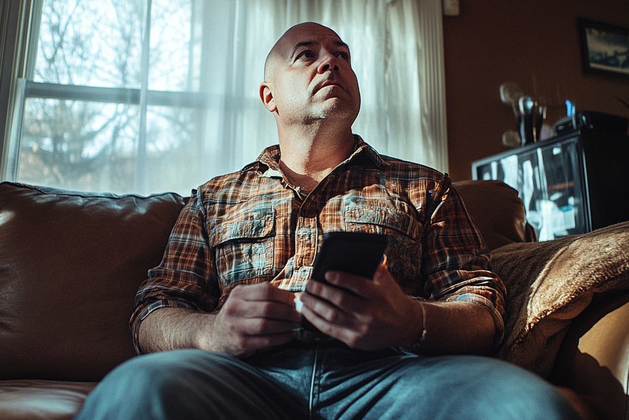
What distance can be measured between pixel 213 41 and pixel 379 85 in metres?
0.94

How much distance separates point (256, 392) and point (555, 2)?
3462 mm

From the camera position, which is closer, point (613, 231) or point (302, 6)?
point (613, 231)

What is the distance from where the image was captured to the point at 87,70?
2634 mm

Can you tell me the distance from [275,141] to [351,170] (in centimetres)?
156

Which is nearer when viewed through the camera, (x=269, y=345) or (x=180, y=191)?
(x=269, y=345)

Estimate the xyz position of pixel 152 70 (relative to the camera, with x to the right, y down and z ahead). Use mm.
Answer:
(-849, -729, 2697)

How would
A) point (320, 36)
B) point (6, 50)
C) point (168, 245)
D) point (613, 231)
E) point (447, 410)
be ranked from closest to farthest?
1. point (447, 410)
2. point (613, 231)
3. point (168, 245)
4. point (320, 36)
5. point (6, 50)

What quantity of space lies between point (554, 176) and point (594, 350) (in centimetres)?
171

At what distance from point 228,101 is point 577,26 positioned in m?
2.37

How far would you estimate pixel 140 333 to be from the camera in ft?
3.52

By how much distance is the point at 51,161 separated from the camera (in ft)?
8.31

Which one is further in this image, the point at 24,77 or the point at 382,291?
the point at 24,77

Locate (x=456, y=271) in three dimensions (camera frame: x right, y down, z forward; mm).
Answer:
(296, 127, 1055)

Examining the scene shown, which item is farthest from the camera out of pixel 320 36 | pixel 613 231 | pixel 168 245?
pixel 320 36

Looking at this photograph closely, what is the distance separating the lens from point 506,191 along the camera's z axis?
165 cm

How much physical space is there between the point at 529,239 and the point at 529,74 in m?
1.96

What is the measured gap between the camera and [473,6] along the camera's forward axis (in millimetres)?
3187

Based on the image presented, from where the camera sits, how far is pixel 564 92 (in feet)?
10.7

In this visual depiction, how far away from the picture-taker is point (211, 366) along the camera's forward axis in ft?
2.49

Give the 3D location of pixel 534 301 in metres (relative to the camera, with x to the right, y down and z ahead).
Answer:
(0.41, 0.17, 0.94)

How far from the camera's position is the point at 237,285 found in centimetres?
113

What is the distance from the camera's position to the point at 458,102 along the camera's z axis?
10.1 ft
